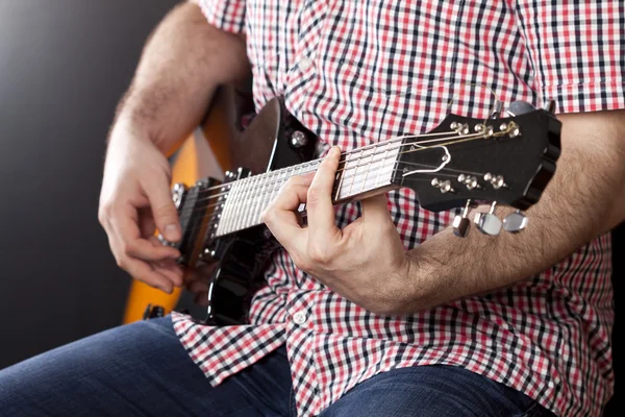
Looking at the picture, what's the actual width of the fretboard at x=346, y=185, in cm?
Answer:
Approximately 4.8 centimeters.
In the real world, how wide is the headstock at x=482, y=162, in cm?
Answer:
Probably around 9.2 centimeters.
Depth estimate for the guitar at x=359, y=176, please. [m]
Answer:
Roughly 1.072 meters.
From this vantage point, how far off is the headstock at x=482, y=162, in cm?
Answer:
It's roughly 97.7 centimeters from the lens.
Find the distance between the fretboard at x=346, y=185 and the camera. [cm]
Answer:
The depth is 108.1 centimeters.
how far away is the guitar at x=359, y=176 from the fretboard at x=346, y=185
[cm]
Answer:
Around 1.7 centimeters.
